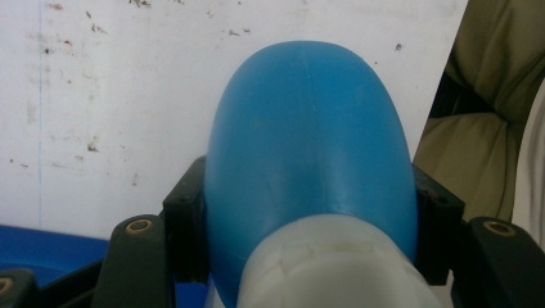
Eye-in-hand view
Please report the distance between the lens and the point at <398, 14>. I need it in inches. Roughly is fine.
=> 8 inches
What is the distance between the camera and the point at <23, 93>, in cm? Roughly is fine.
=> 21 centimeters
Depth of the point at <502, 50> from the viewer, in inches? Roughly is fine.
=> 13 inches
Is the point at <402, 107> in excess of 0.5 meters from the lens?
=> no
